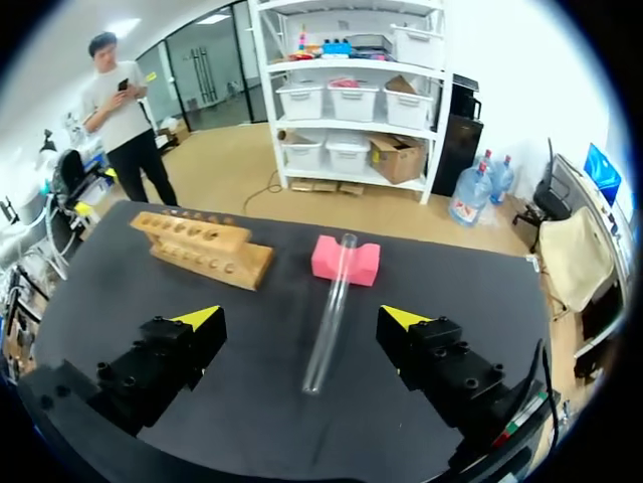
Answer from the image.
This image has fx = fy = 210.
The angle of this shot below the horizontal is 49 degrees.
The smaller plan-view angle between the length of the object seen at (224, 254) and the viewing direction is 75 degrees.
